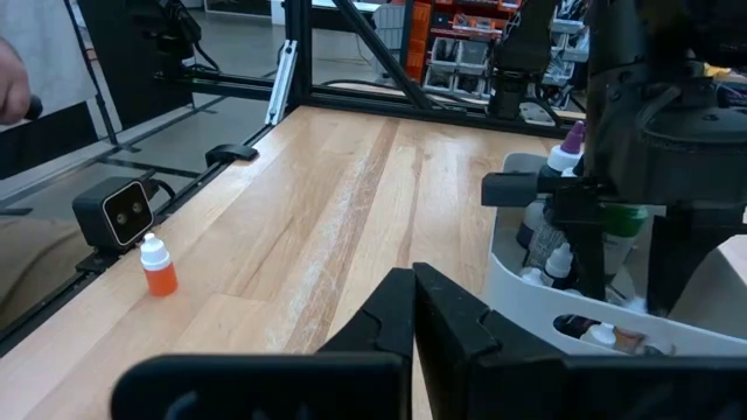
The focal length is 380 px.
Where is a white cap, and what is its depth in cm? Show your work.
Position in the image: (154, 254)
Edge pixels: (155, 235), (155, 270)
Size in the image = 270 − 235 = 35 px
Physical size ≈ 2.4 cm
Depth = focal length × physical size / size in the image = 380 × 2.4 / 35 = 26.1 cm
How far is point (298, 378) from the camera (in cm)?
3.6
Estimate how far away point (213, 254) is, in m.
0.320
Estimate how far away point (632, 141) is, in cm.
19.2
